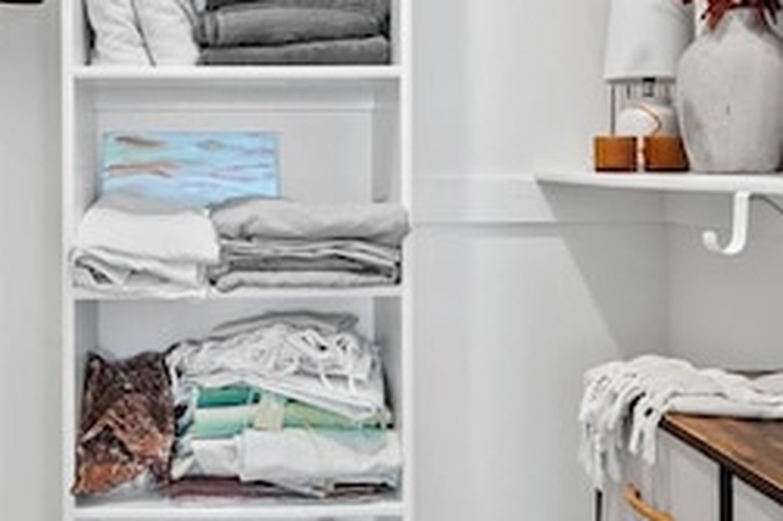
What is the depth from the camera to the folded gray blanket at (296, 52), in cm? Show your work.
Opposite edges: (200, 54), (392, 50)
True span parallel to the image plane ~ 35.9 cm
Span in pixels = sqrt((392 - 200)**2 + (54 - 50)**2) = 192 px
Focal length ~ 1170 px
Distance = focal length * true span / span in pixels = 1170 * 35.9 / 192 = 218.8 cm
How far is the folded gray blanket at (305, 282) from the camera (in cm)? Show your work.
Opposite edges: (214, 280), (396, 277)
True span parallel to the image plane ~ 33.8 cm
Span in pixels = sqrt((396 - 214)**2 + (280 - 277)**2) = 182 px
Distance = focal length * true span / span in pixels = 1170 * 33.8 / 182 = 217.3 cm
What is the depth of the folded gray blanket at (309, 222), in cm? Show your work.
Opposite edges: (209, 219), (408, 224)
True span parallel to the image plane ~ 36.4 cm
Span in pixels = sqrt((408 - 209)**2 + (224 - 219)**2) = 199 px
Distance = focal length * true span / span in pixels = 1170 * 36.4 / 199 = 214.0 cm
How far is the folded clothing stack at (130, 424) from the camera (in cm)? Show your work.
Opposite edges: (130, 355), (122, 490)
True span parallel to the image plane ~ 25.2 cm
Span in pixels = sqrt((130 - 122)**2 + (490 - 355)**2) = 135 px
Distance = focal length * true span / span in pixels = 1170 * 25.2 / 135 = 218.4 cm
